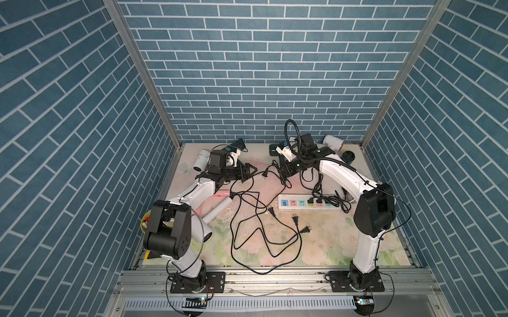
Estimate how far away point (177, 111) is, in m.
1.08
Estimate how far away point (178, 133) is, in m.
1.21
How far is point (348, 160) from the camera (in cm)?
103.0
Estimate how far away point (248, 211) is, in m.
0.95
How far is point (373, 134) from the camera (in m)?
1.18
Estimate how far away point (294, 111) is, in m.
1.08
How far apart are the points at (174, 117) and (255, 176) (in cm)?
57.7
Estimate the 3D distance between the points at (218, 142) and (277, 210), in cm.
60.9
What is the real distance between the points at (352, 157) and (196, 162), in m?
0.84
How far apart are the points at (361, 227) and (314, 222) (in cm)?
39.1
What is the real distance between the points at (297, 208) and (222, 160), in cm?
43.7
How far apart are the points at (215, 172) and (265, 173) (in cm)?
29.5
